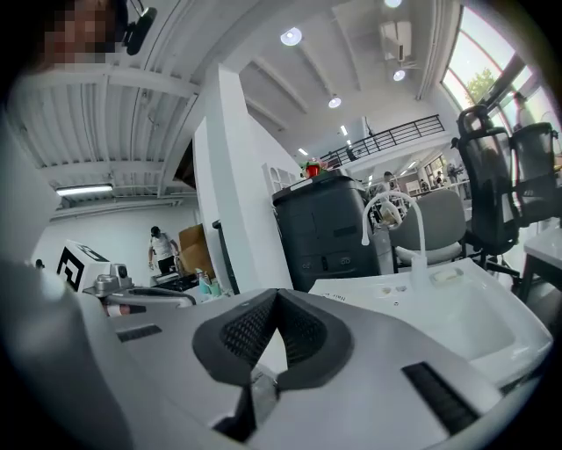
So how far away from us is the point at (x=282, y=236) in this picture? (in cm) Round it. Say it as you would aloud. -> eighty-eight centimetres
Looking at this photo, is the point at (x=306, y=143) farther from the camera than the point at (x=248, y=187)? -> yes
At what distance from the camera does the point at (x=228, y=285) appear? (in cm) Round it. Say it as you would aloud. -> one hundred thirty-nine centimetres
